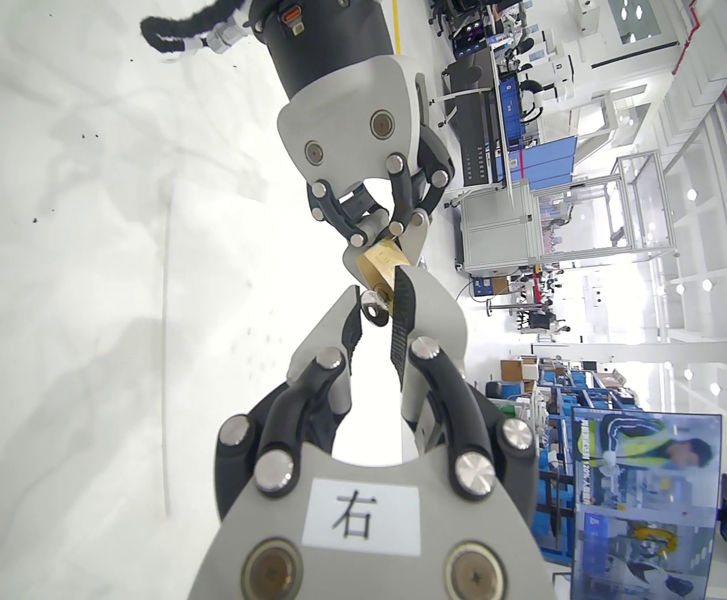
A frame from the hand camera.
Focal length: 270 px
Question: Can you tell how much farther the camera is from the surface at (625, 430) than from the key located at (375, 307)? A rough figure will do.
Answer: 1.40 metres.

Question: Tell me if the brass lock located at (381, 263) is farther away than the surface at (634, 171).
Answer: Nope.

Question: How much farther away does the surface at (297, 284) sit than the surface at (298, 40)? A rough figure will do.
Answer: 0.23 metres.

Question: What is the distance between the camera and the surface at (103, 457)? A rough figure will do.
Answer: 0.18 metres.

